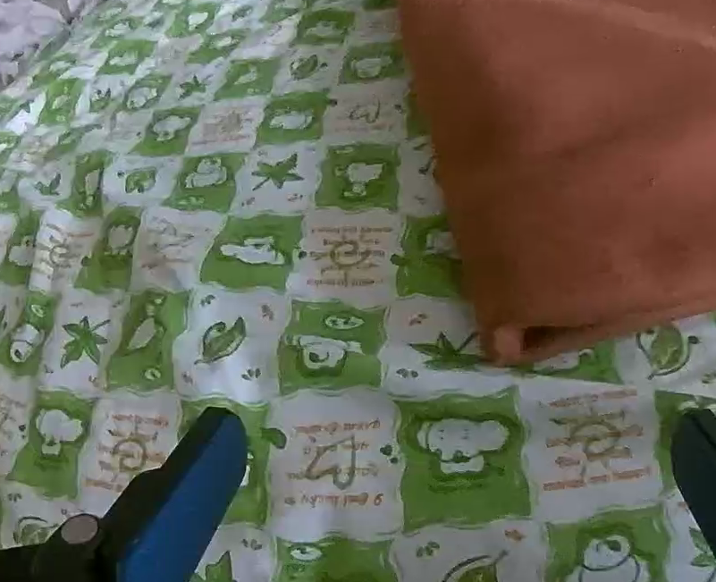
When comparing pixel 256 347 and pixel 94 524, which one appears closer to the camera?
pixel 94 524

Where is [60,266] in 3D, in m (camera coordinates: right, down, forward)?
(-0.154, -0.010, 0.254)

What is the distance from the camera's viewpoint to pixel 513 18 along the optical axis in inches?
9.50

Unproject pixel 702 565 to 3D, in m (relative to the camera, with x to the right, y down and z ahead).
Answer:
(0.101, 0.088, 0.130)

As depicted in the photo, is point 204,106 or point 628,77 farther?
point 204,106

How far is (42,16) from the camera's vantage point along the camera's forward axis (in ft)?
1.343

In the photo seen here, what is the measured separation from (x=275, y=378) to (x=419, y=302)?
60 mm

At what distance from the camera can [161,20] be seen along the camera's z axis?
0.403 meters

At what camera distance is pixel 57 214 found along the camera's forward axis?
277 millimetres

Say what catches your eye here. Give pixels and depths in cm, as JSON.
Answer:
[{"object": "green-and-white checked bedsheet", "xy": [130, 231], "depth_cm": 25.3}]

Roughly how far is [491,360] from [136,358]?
138 mm

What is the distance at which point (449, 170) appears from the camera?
0.217 metres

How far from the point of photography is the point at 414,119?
0.270 m

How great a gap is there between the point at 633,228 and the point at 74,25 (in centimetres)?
51.1

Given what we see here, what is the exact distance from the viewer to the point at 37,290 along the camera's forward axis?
25.0 centimetres

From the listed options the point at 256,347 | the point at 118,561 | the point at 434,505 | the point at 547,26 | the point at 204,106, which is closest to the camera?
the point at 118,561

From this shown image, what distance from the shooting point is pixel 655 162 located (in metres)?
0.178

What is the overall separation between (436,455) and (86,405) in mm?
141
